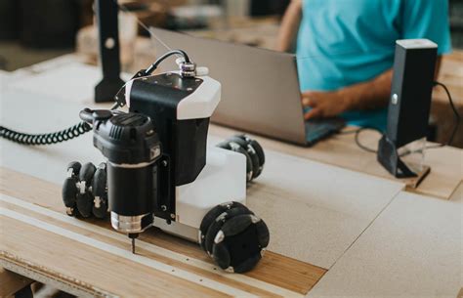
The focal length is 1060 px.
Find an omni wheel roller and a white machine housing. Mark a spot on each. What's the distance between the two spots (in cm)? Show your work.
Omni wheel roller: pixel (240, 243), depth ≈ 152.4 cm
White machine housing: pixel (213, 173), depth ≈ 161.2 cm
Gap across the image ≈ 10.7 cm
Depth gap = 161.2 - 152.4 = 8.8 cm
Distance = √(gap across the image² + depth gap²) = √(10.7² + 8.8²) = 13.9 cm
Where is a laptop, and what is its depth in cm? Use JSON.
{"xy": [254, 89], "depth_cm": 192.4}
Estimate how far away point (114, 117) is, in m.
1.492
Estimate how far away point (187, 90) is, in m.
1.538
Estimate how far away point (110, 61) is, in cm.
212.2
